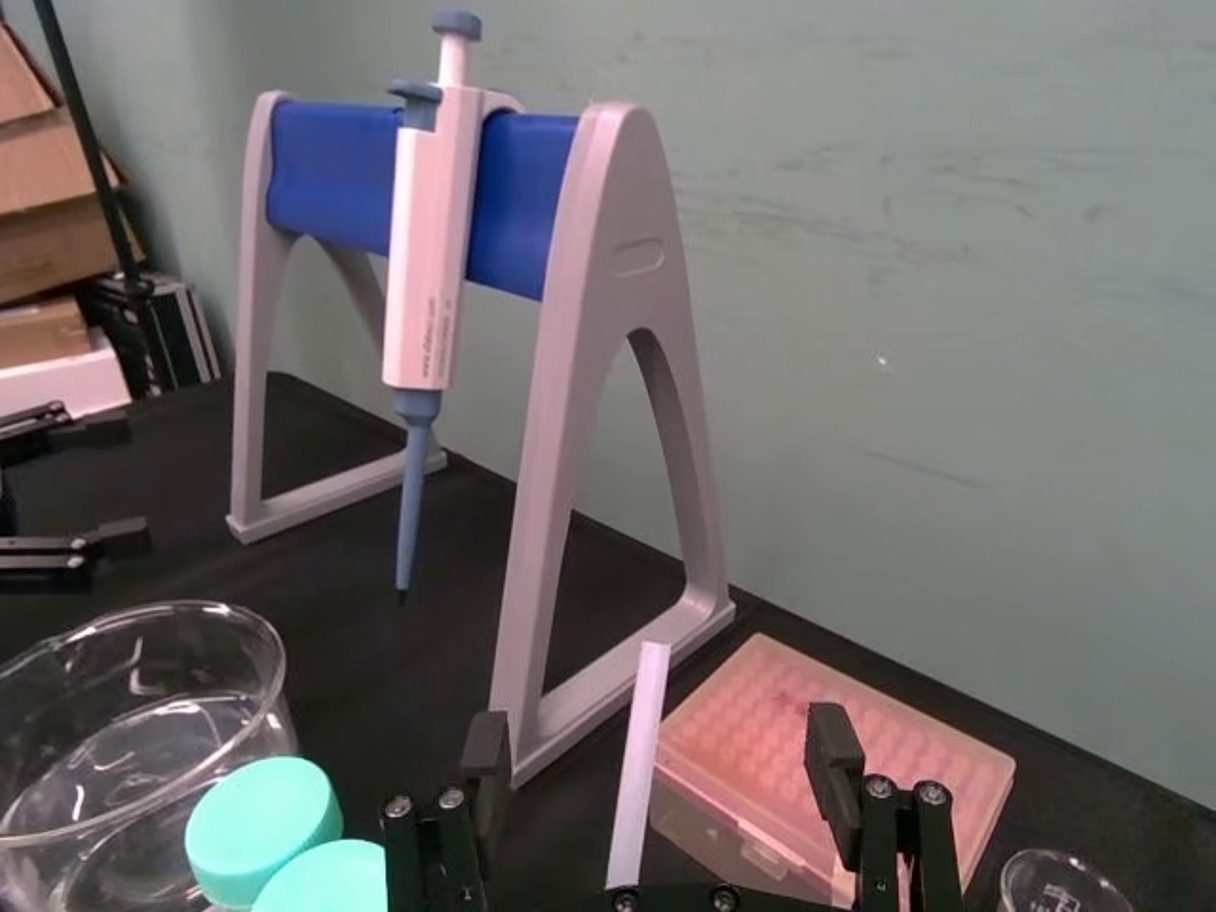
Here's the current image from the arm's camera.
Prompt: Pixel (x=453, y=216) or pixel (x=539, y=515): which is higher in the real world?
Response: pixel (x=453, y=216)

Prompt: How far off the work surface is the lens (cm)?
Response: 28.6

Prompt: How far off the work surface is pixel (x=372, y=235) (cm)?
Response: 20.9

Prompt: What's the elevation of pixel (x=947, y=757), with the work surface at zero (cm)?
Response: 5.1

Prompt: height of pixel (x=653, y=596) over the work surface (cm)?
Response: 0.0

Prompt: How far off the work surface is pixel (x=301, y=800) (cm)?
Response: 12.6

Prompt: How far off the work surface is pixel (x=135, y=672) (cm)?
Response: 10.1

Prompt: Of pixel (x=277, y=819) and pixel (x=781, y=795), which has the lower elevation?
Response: pixel (x=781, y=795)

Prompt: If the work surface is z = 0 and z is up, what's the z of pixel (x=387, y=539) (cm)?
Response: 0.0

